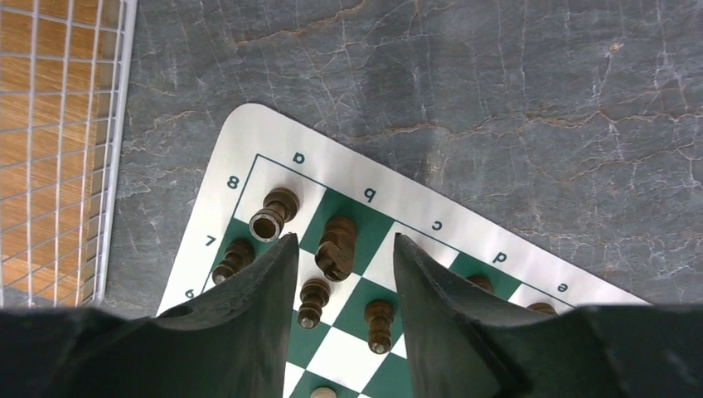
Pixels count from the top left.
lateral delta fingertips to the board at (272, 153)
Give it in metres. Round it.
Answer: 0.03 metres left.
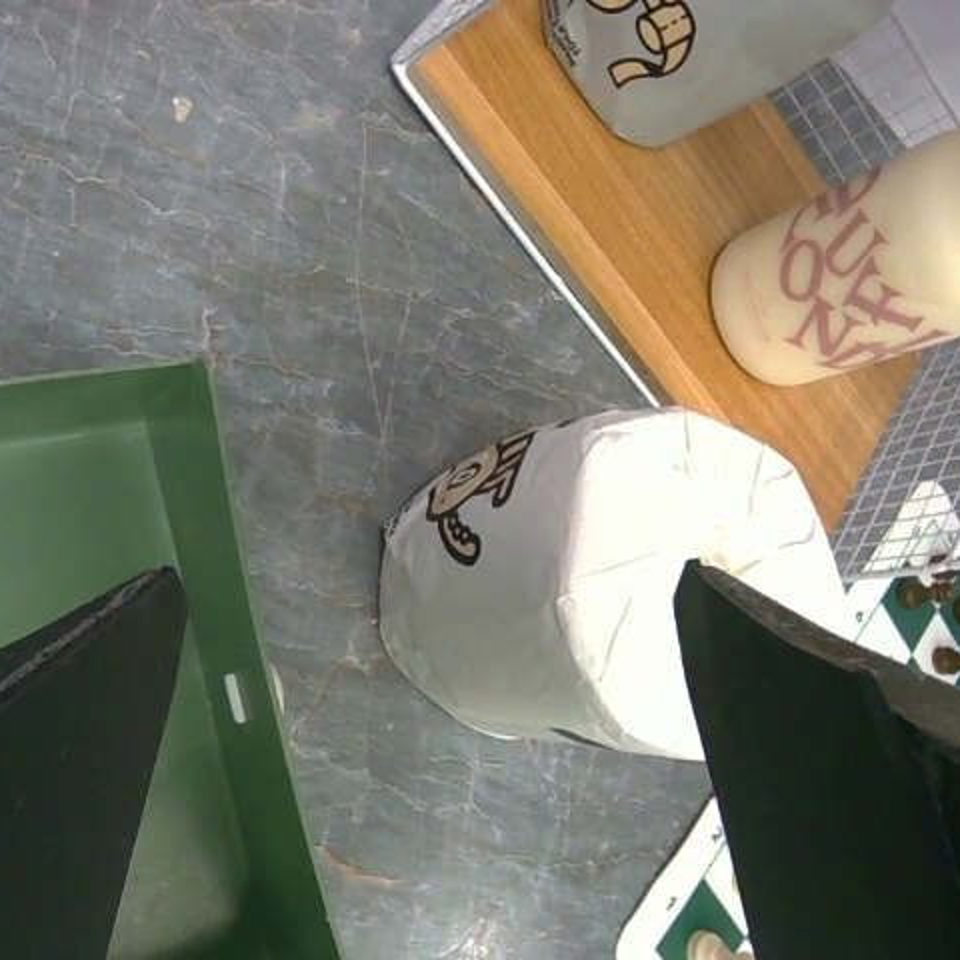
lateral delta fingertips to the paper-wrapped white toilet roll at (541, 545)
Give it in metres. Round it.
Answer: 0.03 metres right.
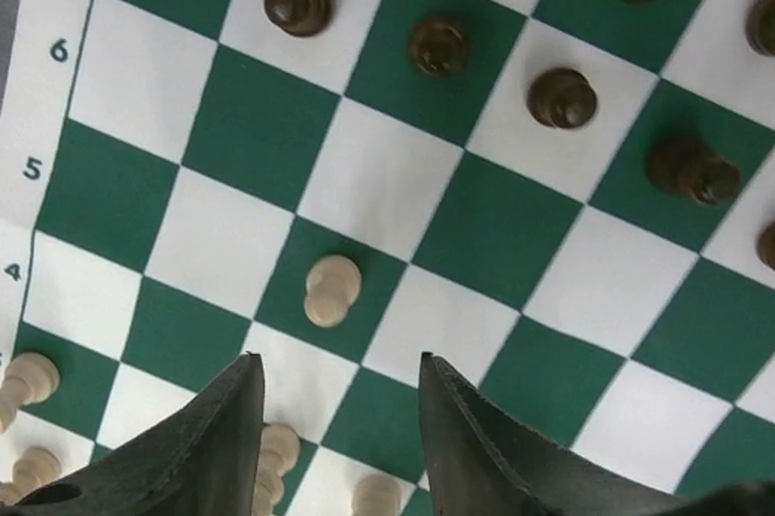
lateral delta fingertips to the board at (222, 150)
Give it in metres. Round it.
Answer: 0.03 metres left.
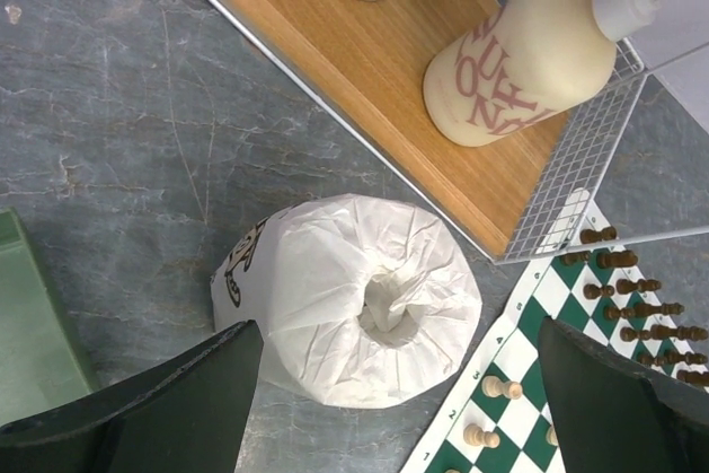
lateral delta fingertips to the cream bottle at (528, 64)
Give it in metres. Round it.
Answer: 0.07 metres right.
